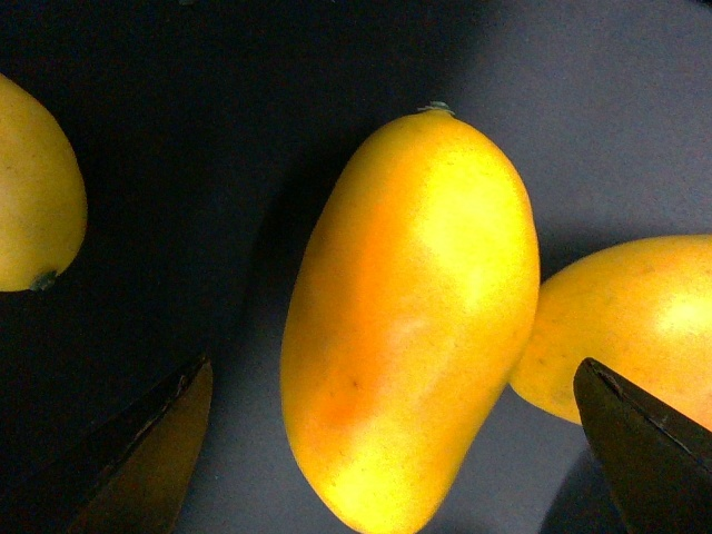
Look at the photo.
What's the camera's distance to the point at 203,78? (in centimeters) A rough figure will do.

16 cm.

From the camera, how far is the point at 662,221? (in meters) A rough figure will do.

0.14 m.

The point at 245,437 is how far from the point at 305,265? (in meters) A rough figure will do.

0.09 m.

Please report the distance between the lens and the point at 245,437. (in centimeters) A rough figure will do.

17 cm.

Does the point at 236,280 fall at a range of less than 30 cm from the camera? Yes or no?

Yes.

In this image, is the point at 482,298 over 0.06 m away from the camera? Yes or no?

Yes.

